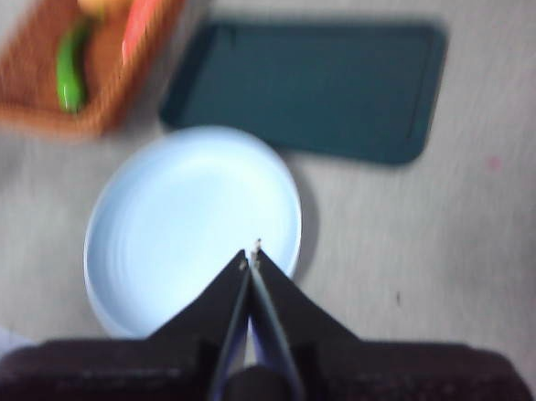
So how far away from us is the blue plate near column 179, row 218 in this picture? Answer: Estimated at 39.1 cm.
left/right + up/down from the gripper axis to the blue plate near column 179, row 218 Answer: Move the gripper 6.8 cm to the left and 10.4 cm down.
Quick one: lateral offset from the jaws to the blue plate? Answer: Just about 6.8 cm to the left.
